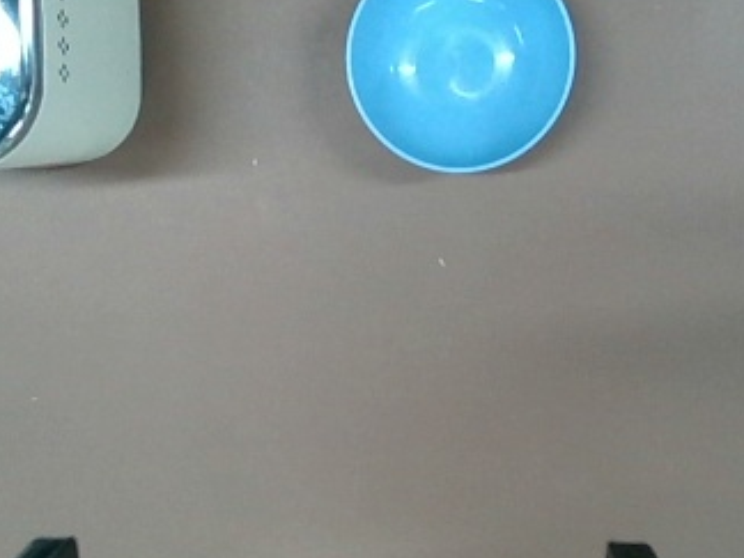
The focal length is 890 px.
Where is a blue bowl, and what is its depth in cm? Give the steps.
Location: (460, 49)
Edges: (347, 56), (575, 56)
Size in pixels = 575 - 347 = 228 px
Real size ≈ 13.8 cm
Depth = focal length × real size / size in pixels = 890 × 13.8 / 228 = 53.9 cm
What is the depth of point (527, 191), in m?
0.584
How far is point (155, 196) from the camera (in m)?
0.590
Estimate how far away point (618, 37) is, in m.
0.570
